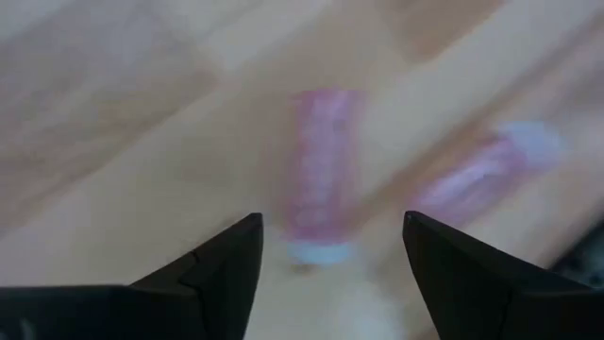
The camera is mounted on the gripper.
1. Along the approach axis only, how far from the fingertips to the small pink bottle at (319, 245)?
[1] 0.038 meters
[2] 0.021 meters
2
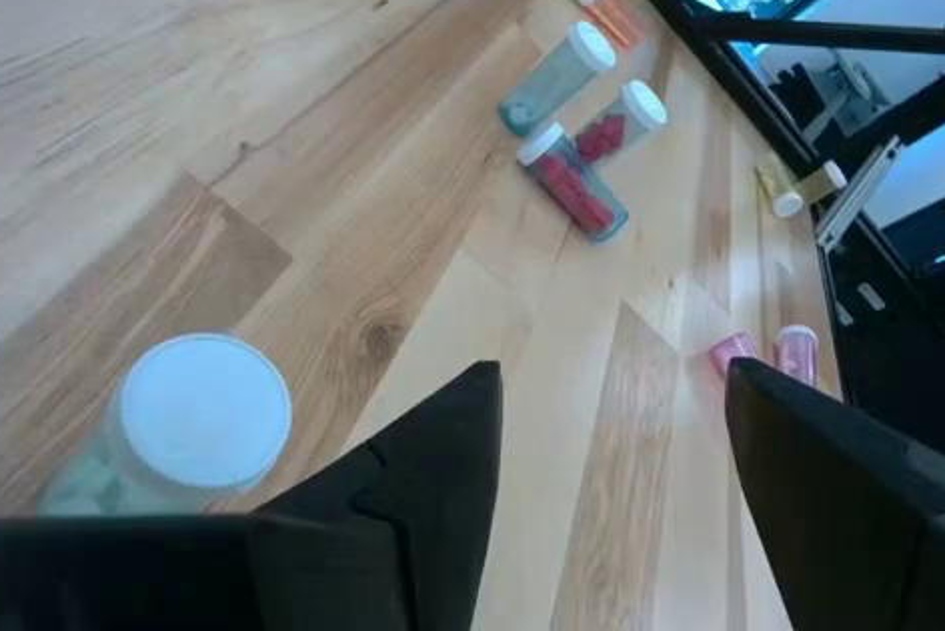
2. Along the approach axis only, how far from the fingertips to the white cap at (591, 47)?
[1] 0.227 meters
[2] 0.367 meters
1
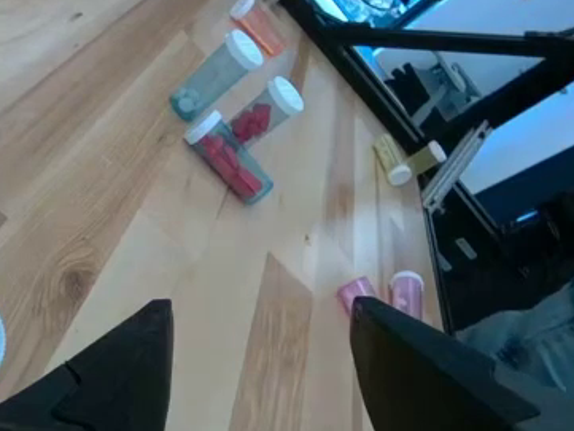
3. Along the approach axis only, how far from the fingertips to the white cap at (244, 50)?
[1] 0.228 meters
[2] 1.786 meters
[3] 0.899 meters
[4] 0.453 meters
1
